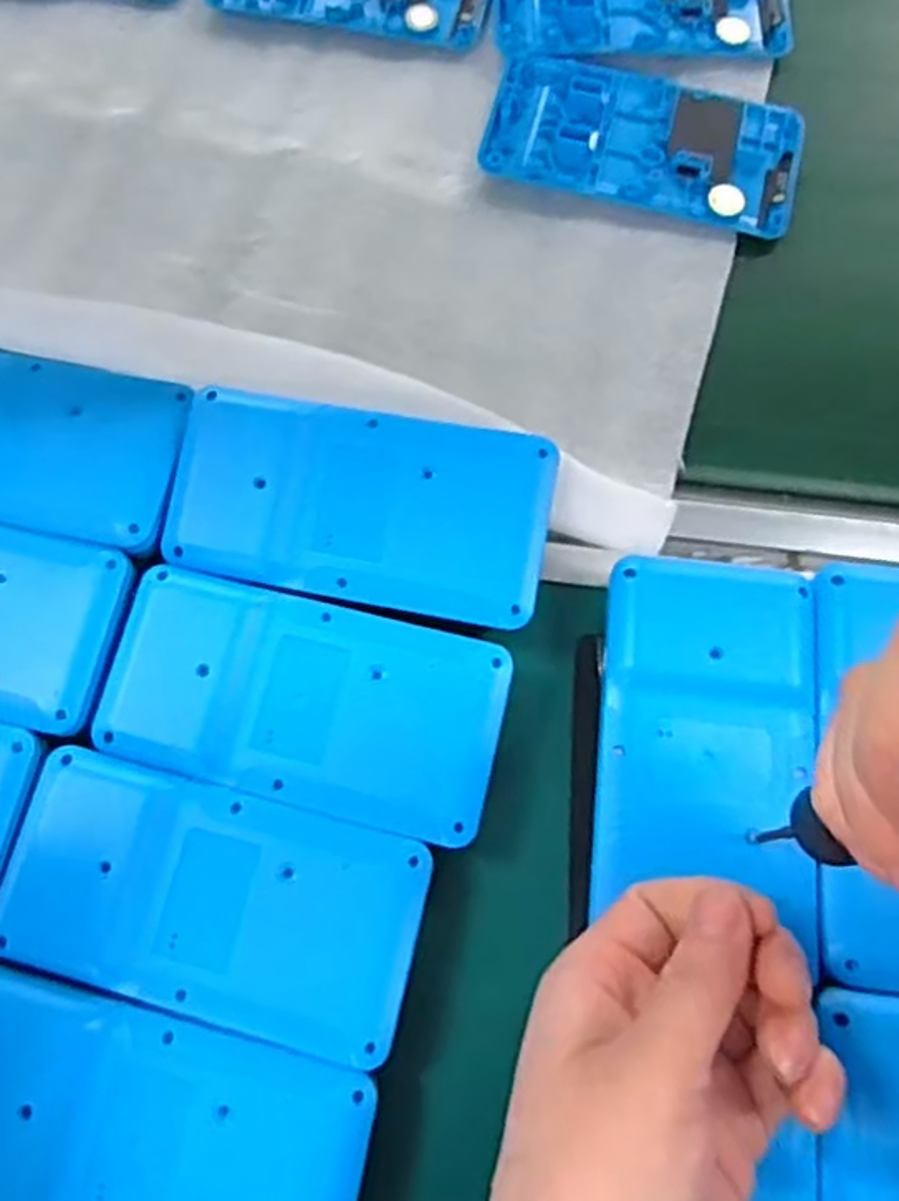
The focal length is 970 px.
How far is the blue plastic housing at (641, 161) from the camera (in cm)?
43.2
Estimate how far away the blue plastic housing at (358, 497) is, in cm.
35.5
